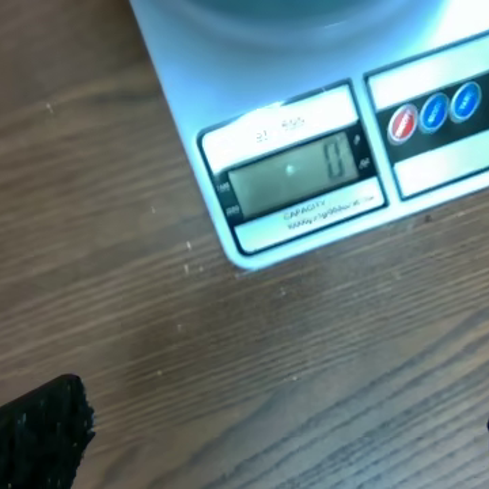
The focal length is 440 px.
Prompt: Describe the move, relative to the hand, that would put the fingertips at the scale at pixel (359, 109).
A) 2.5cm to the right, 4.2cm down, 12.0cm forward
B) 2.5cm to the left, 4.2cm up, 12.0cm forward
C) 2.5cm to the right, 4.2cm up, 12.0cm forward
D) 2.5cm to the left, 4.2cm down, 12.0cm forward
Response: C

